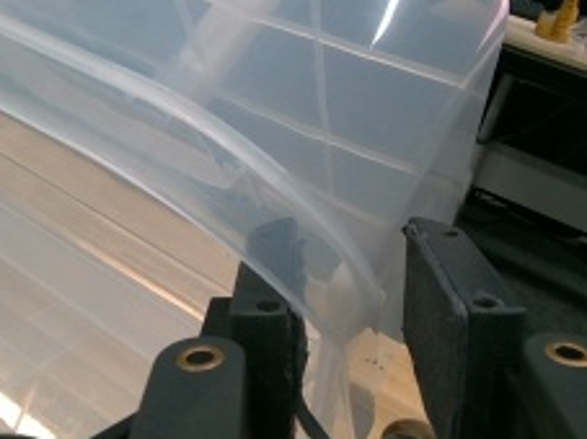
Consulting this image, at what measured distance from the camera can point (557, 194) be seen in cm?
151.2

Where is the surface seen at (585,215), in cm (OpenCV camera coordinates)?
(79.0, -1.0, 149.4)

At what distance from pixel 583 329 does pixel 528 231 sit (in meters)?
0.473

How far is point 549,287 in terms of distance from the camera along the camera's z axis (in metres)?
1.669

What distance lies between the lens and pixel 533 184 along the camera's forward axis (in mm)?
1531

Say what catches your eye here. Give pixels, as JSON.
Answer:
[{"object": "clear lid", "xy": [148, 81]}]

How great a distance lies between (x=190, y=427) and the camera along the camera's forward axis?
0.060m

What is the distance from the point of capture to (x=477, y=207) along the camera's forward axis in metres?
1.996

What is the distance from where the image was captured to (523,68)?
37.75 inches

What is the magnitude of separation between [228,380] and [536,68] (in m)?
1.017

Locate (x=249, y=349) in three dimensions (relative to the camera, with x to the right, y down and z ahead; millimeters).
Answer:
(-6, 19, 80)

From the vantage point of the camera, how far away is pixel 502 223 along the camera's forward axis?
76.30 inches

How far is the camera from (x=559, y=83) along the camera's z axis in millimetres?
945
